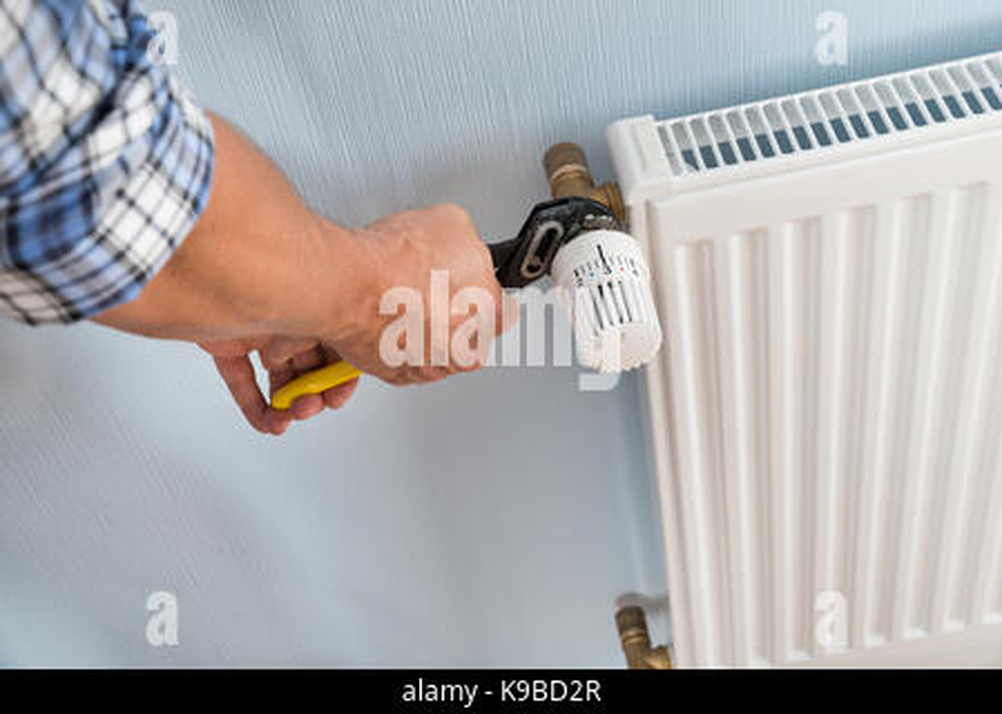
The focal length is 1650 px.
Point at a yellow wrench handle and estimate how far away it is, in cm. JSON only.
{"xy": [315, 382], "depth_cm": 90.0}
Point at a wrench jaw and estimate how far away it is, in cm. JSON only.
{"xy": [547, 237], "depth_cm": 85.2}
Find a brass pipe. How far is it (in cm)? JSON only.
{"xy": [579, 179], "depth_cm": 89.2}
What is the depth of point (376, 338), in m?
0.822
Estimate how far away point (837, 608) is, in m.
1.141
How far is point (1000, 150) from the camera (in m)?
0.881
